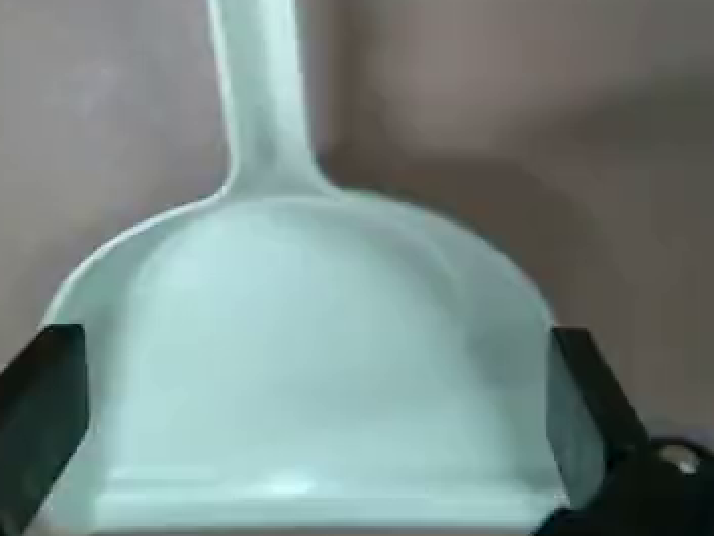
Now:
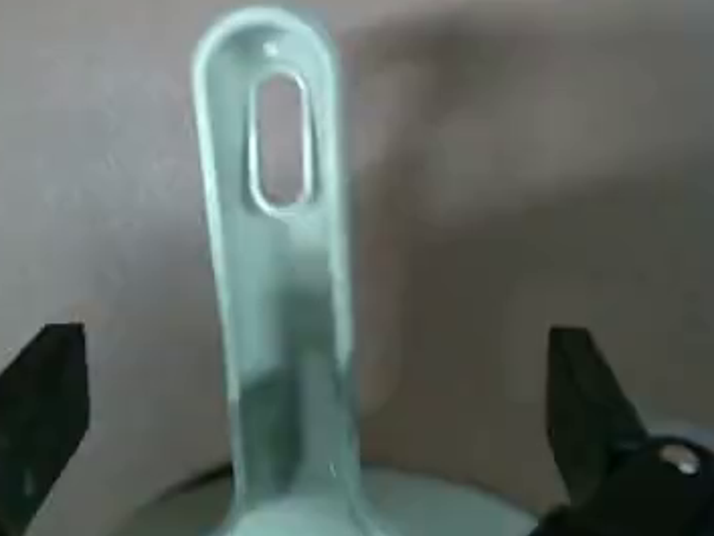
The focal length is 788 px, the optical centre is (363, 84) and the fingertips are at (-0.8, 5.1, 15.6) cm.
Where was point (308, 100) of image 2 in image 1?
out of view
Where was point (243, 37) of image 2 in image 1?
out of view
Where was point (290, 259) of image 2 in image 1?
[257, 7]
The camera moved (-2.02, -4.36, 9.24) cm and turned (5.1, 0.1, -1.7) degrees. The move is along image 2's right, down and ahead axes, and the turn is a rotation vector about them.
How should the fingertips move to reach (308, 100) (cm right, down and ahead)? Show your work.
Same point in image 1: out of view, so can't triangulate
Depth by eye ≈ 17.7 cm
Right of the camera = (x − centre x) × depth ÷ focal length = (308 − 363) × 17.7 ÷ 788 = -1.2 cm
Down from the camera = (y − centre y) × depth ÷ focal length = (100 − 84) × 17.7 ÷ 788 = 0.4 cm
From the fingertips = (right, down, depth) − fingertips = (-1.2, 0.4, 17.7) − (-0.8, 5.1, 15.6) = (-0.4, -4.7, 2.1) cm
Would closing now pinch that exact spot? no
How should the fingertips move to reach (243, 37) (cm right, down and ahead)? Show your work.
Same point in image 1: out of view, so can't triangulate
Depth by eye ≈ 16.5 cm
Right of the camera = (x − centre x) × depth ÷ focal length = (243 − 363) × 16.5 ÷ 788 = -2.5 cm
Down from the camera = (y − centre y) × depth ÷ focal length = (37 − 84) × 16.5 ÷ 788 = -1.0 cm
From the fingertips = (right, down, depth) − fingertips = (-2.5, -1.0, 16.5) − (-0.8, 5.1, 15.6) = (-1.7, -6.1, 0.9) cm
Would closing now pinch that exact spot? no
